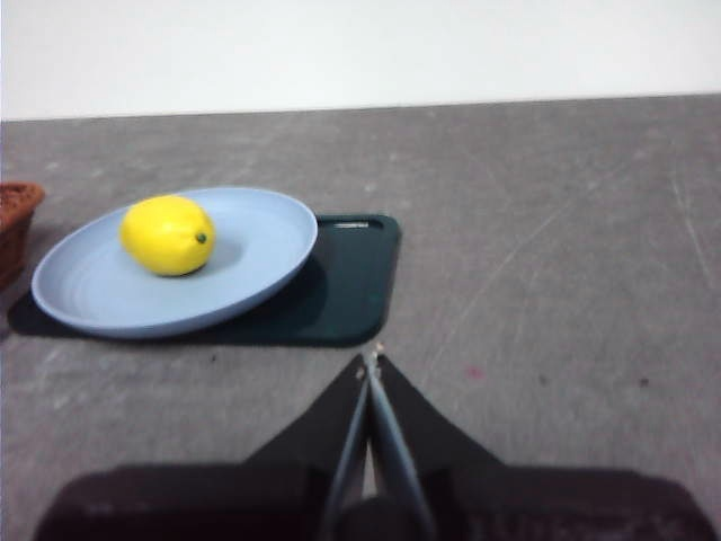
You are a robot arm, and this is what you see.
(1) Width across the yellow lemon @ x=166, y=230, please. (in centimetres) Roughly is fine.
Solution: 7 centimetres.
